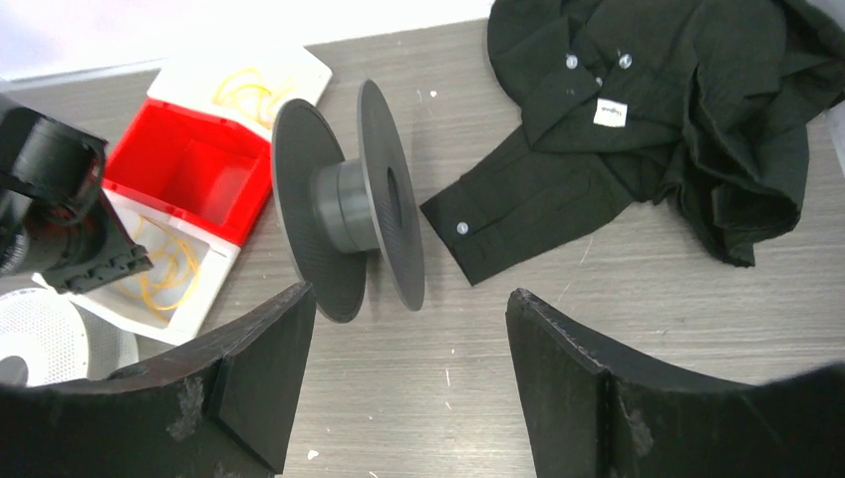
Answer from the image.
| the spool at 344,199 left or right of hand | left |
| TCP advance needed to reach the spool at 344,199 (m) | 0.155 |
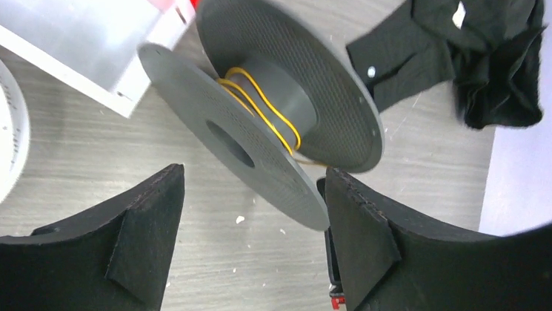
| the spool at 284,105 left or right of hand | right |
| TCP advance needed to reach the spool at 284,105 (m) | 0.083 |
